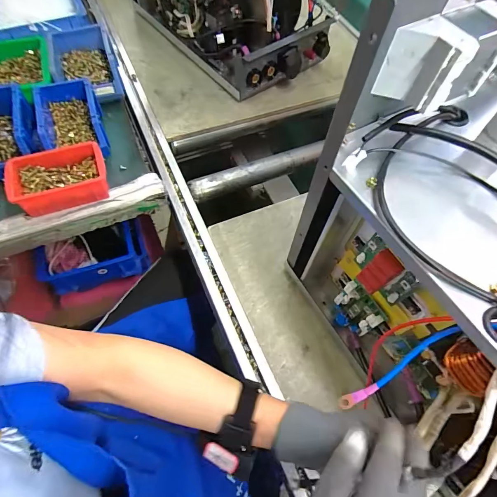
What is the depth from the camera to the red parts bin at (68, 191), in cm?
54.1
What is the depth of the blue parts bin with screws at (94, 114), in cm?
59.7
